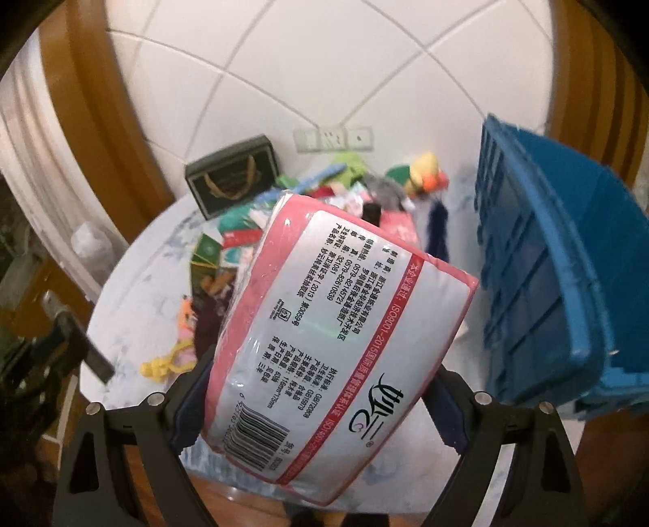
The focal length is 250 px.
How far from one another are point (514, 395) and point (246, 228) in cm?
50.4

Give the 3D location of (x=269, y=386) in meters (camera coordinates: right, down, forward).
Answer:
(-0.016, 0.035, 0.073)

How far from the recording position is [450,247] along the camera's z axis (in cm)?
54.6

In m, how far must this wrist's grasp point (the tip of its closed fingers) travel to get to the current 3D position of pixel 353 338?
0.060

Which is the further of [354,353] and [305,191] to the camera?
[305,191]

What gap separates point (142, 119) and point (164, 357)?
936 mm

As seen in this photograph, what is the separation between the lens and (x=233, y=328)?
0.253 feet

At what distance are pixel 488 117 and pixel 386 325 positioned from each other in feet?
1.996

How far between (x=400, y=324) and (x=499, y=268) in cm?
33.7

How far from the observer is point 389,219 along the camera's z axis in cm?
53.1

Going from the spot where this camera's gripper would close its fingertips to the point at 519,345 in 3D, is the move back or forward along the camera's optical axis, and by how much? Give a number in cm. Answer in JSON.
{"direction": "forward", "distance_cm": 7.2}

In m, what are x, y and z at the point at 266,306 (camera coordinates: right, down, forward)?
(-0.016, 0.009, 0.076)

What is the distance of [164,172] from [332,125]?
2.488 ft

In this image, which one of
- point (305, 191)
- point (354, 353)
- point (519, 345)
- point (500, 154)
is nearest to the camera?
point (354, 353)

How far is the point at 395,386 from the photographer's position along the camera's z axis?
73 mm

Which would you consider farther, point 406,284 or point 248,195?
point 248,195

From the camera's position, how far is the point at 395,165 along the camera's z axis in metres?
0.751

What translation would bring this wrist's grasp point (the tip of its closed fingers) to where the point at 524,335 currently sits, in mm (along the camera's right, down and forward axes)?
(215, 26, 65)

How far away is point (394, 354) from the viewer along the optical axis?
7.3cm

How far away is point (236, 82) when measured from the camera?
23.20 inches

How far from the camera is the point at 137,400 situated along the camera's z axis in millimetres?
400

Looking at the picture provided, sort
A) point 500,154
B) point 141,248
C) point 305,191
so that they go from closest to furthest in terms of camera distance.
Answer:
point 500,154 < point 305,191 < point 141,248

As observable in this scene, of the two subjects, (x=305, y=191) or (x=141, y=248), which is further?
(x=141, y=248)

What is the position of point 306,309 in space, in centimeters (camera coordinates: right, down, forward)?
(-0.4, 1.0, 7.5)

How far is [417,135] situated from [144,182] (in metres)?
1.054

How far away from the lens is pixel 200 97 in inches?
24.72

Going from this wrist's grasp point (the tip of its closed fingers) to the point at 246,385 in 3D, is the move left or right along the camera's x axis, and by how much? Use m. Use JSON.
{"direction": "left", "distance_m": 0.025}
